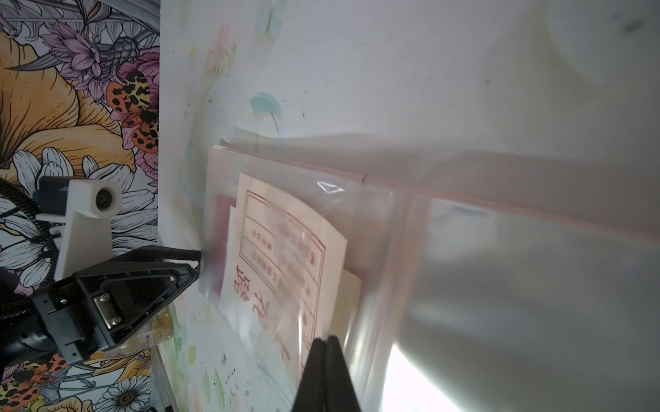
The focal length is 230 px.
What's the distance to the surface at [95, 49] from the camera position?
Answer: approximately 17.2 inches
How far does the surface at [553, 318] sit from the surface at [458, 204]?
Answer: approximately 1.8 inches
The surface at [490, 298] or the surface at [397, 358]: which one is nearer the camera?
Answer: the surface at [490, 298]
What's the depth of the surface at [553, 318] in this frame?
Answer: approximately 3.0 inches
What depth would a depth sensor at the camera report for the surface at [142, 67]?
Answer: approximately 19.2 inches
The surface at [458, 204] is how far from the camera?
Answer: approximately 3.7 inches
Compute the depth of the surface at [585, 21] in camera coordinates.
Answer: approximately 2.8 inches
